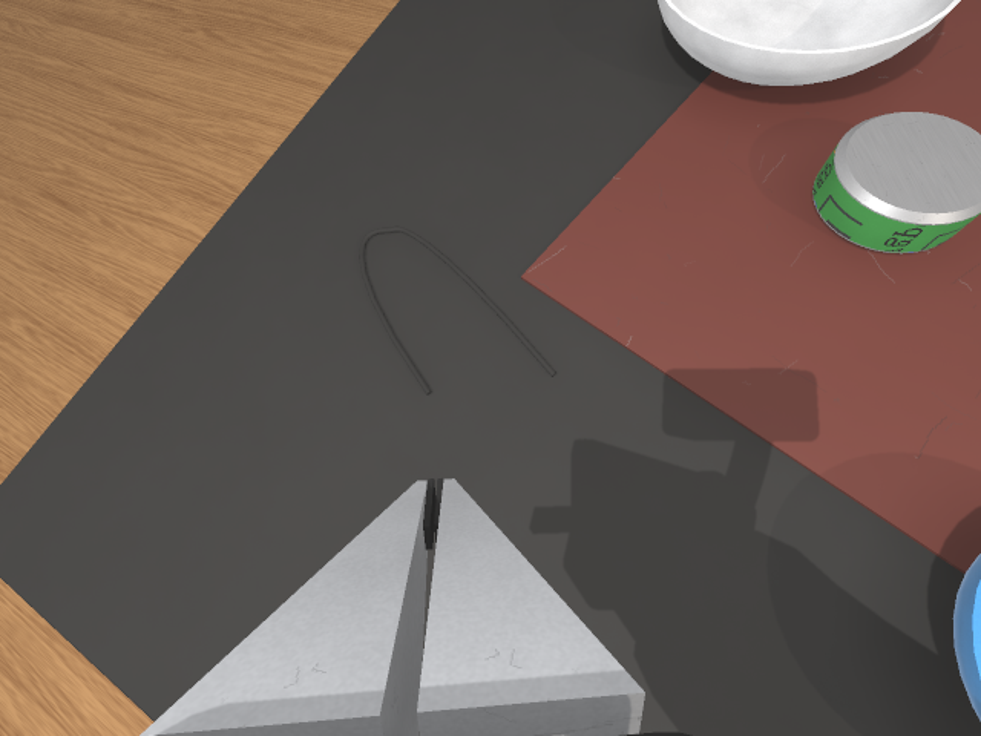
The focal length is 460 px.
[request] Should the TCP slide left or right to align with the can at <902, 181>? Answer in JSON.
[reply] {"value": "right"}
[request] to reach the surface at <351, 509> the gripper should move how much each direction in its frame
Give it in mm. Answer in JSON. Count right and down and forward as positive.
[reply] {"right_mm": -62, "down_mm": 112, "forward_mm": 130}
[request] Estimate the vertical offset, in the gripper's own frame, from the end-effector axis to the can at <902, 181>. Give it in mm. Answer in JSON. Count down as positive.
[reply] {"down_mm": -70}
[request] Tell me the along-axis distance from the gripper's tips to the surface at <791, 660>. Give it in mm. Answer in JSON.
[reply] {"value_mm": 42}
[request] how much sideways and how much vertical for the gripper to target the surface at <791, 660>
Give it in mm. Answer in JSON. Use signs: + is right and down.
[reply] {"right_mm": 160, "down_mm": 140}
